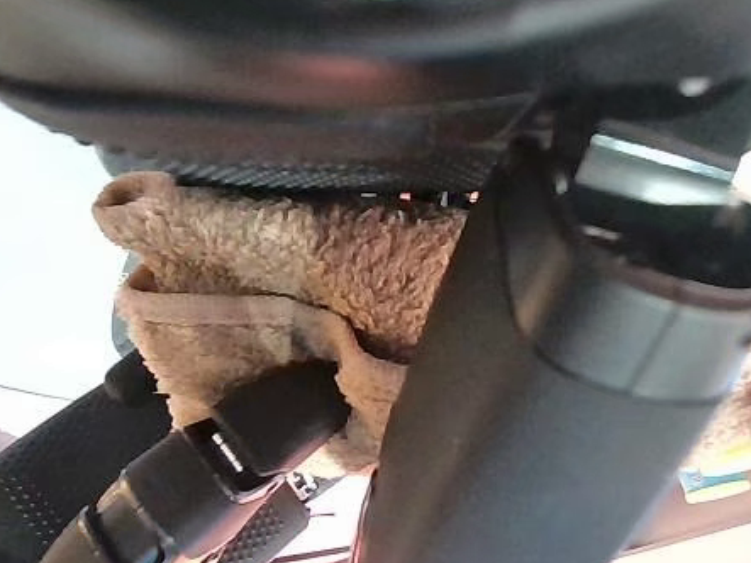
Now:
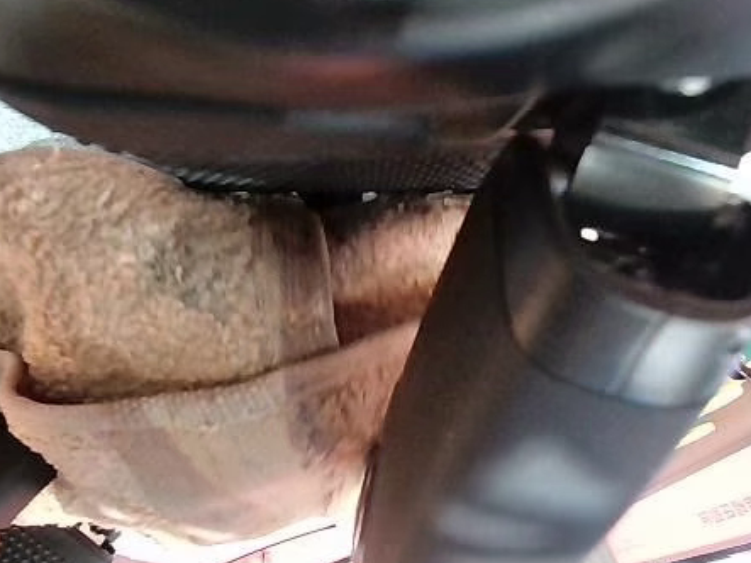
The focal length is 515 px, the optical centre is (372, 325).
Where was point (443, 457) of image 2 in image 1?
on the gripper
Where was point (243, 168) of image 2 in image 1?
on the gripper
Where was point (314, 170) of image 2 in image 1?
on the gripper
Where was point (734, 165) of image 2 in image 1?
on the gripper
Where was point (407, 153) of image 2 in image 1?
on the gripper
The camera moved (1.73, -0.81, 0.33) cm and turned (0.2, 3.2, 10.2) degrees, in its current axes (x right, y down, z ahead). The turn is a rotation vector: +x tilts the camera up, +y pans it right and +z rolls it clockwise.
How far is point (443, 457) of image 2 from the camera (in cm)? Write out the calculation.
Match in image 1: it moves with the camera, so can't triangulate
Depth by eye: about 6.8 cm
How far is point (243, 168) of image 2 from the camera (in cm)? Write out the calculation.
Match in image 1: it moves with the camera, so can't triangulate
Depth by eye: about 6.8 cm
